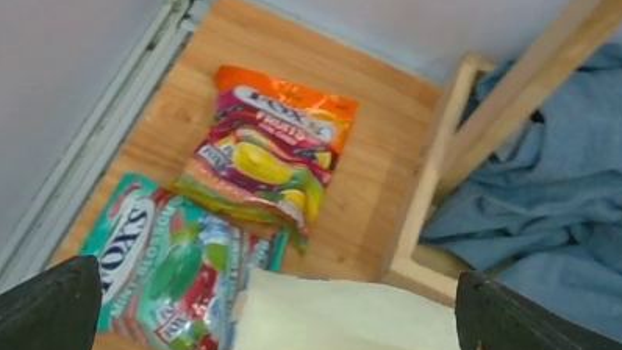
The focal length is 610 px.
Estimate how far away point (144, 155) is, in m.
0.54
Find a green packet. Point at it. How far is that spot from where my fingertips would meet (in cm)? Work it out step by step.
Where the fingertips would meet: at (275, 277), depth ≈ 14.9 cm
Green packet: at (168, 274), depth ≈ 46.0 cm
Ahead = object depth − fingertip depth = 46.0 − 14.9 = 31.1 cm
Right of the fingertips ≈ -8.2 cm
Down from the fingertips ≈ 3.7 cm
Total distance = √(ahead² + right² + down²) = √(31.1² + (-8.2)² + 3.7²) = 32.4 cm
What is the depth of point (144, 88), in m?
0.60
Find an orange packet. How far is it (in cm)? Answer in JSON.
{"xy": [269, 141], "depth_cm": 51.9}
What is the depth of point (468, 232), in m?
0.51
